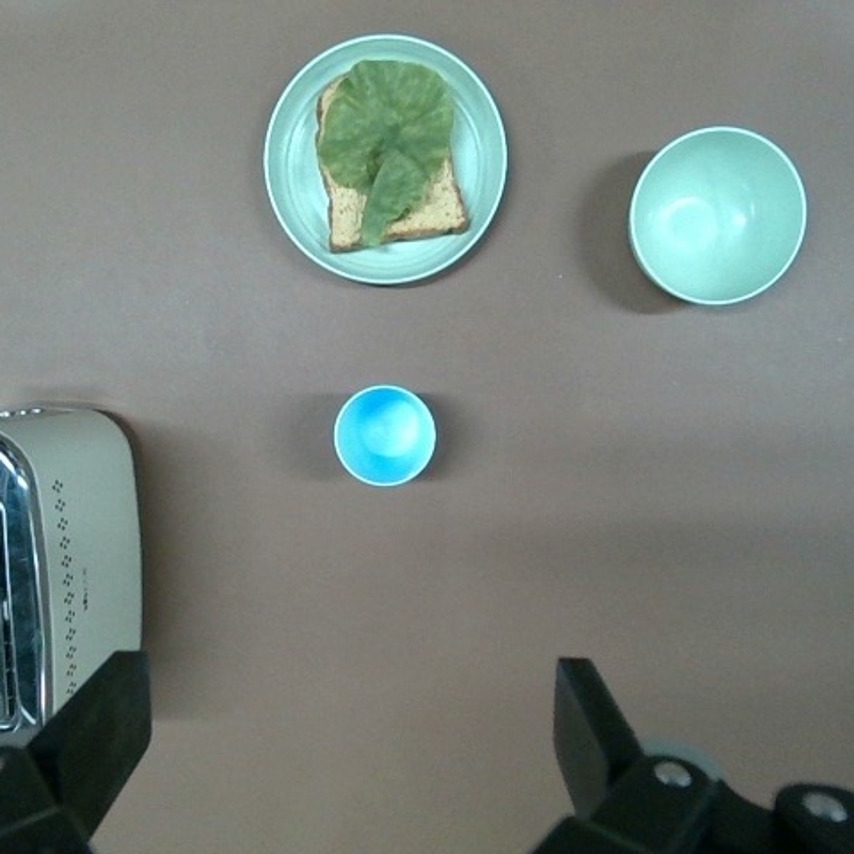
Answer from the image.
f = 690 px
### Quick check: fingertips to the sky-blue cup at (385, 427), along the approach axis, how far?
438 millimetres

### I'd like to know the vertical offset, gripper frame, from my fingers' line to the sky-blue cup at (385, 427).
30 millimetres up

